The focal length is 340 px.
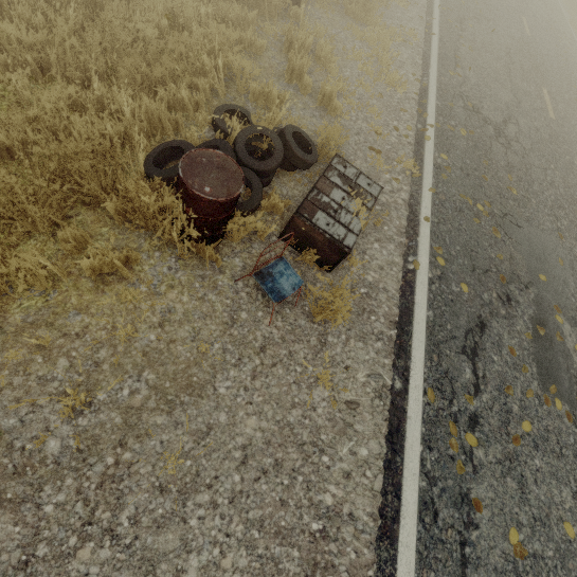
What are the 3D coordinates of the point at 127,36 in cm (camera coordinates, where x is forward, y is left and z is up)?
(423, 202, 318)

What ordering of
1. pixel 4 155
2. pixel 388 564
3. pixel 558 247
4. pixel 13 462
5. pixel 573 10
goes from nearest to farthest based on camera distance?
pixel 13 462 < pixel 388 564 < pixel 4 155 < pixel 558 247 < pixel 573 10

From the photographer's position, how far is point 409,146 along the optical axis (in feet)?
19.5

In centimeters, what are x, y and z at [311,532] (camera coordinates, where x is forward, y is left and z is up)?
(292, -20, -207)

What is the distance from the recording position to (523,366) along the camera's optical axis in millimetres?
4367

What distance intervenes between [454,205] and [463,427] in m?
3.43

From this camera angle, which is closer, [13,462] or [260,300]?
[13,462]

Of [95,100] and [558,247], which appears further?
[558,247]

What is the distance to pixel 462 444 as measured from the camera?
3609 millimetres

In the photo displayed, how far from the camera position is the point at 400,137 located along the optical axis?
599cm

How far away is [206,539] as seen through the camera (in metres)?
2.63

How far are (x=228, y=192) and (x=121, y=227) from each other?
49.9 inches

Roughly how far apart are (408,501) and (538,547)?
4.95 ft

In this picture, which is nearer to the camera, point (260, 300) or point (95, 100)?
point (260, 300)

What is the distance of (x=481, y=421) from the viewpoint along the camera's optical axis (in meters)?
3.80

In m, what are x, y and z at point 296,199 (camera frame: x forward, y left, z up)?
(4.46, -0.11, 1.18)

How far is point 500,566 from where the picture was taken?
3181mm

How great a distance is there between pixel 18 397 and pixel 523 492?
4.83 metres

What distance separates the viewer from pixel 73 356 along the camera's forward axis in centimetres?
282

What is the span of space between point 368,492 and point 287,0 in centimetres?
783

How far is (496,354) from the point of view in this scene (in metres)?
4.32

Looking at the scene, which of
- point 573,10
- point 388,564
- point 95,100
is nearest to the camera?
point 388,564

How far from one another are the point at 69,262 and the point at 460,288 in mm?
4641
